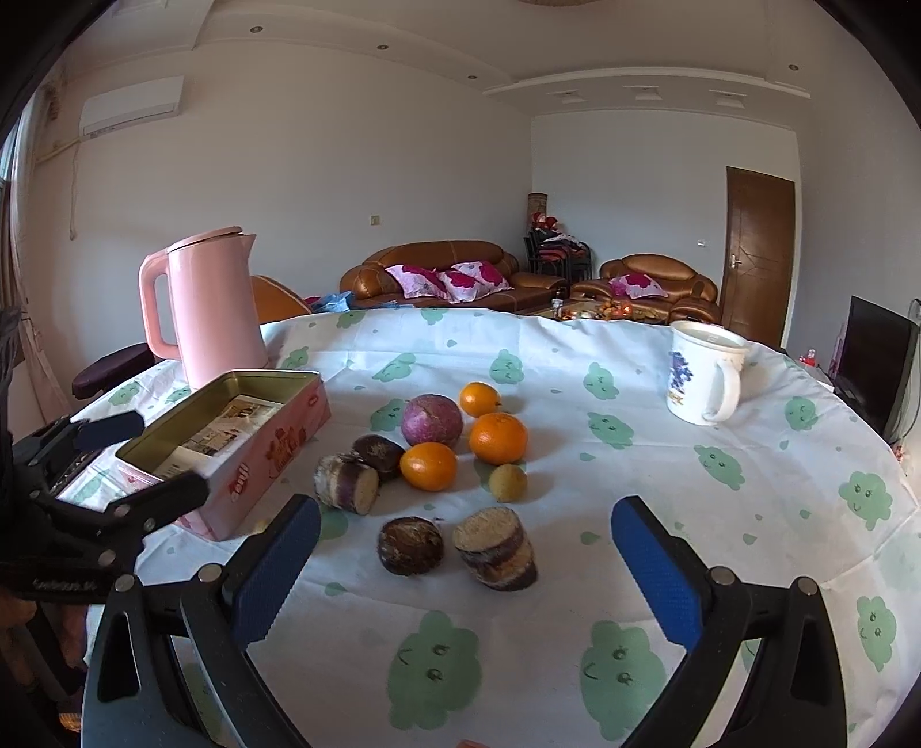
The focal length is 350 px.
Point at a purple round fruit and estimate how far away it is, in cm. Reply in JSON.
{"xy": [430, 416], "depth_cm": 27.3}
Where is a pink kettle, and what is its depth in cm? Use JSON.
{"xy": [206, 268], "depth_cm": 35.0}
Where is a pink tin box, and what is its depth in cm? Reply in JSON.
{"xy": [241, 463], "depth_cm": 22.2}
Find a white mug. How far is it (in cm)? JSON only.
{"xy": [708, 354], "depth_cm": 29.0}
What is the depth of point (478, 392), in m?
0.347
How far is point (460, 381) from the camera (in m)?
0.428
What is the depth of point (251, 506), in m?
0.228
